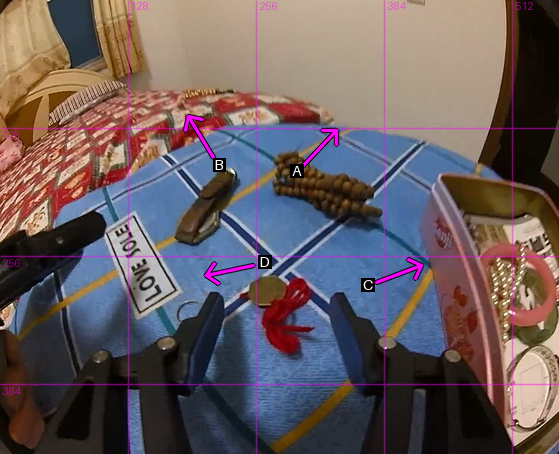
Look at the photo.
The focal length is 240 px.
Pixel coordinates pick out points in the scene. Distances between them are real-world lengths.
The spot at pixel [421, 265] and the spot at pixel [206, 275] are 150 mm apart.
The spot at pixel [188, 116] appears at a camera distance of 366 mm.
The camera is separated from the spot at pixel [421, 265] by 146 mm.
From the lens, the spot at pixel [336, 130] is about 263 mm away.
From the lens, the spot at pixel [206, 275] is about 150 mm away.
